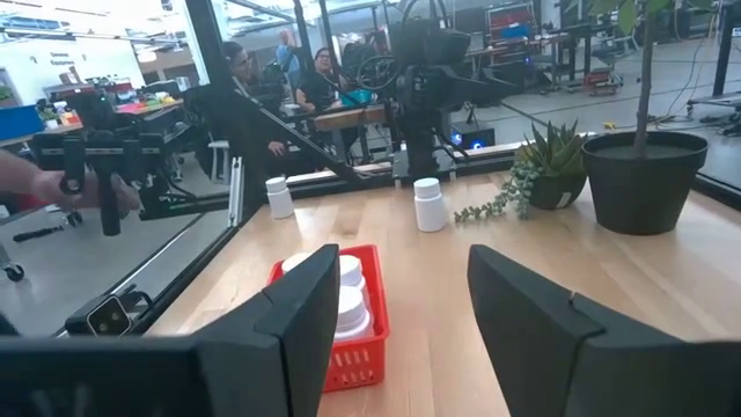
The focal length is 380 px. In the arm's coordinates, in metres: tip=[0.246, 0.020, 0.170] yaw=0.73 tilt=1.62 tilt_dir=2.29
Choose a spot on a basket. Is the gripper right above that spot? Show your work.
Basket: pixel (347, 319)
Going straight down, the gripper lands: below the image
Gap right in the image ≈ -0.046 m
Gap up in the image ≈ 0.145 m
Image right, in the arm's axes = (cos(yaw), sin(yaw)) = (cos(0.73), sin(0.73)) = (0.745, 0.667)
Image up, in the arm's axes = (-sin(yaw), cos(yaw)) = (-0.667, 0.745)
Move = gap right * image right + gap up * image up = -0.046 * (0.745, 0.667) + 0.145 * (-0.667, 0.745) = (-0.131, 0.077) m
Goal = tip + move = (0.246, 0.020) + (-0.131, 0.077) = (0.115, 0.097) m
Distance to move = sqrt((-0.131)^2 + 0.077^2) = 0.152 m
Lined up (within 0.02 m)? 0.152 >= 0.02, so no
